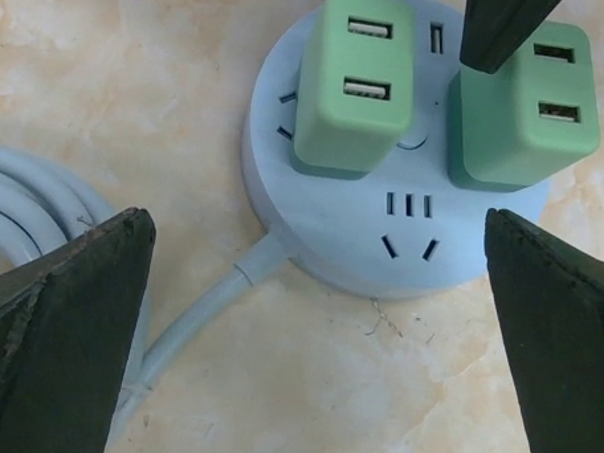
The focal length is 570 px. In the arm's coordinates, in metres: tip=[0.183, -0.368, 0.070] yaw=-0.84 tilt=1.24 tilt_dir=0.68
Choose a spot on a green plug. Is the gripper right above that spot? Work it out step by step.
Green plug: at (523, 118)
Spot straight below the gripper: (303, 249)
Gap right in the picture ≈ 0.054 m
Gap up in the picture ≈ 0.027 m
Picture right, in the arm's axes = (cos(yaw), sin(yaw)) = (cos(-0.84), sin(-0.84)) = (0.667, -0.745)
Picture up, in the arm's axes = (-sin(yaw), cos(yaw)) = (0.745, 0.667)
Move = gap right × picture right + gap up × picture up = 0.054 × (0.667, -0.745) + 0.027 × (0.745, 0.667) = (0.056, -0.022) m
Goal = tip + move = (0.183, -0.368) + (0.056, -0.022) = (0.239, -0.390) m
Distance to move = √(0.056² + (-0.022)²) = 0.060 m
Lined up (within 0.02 m)? 0.060 ≥ 0.02, so no
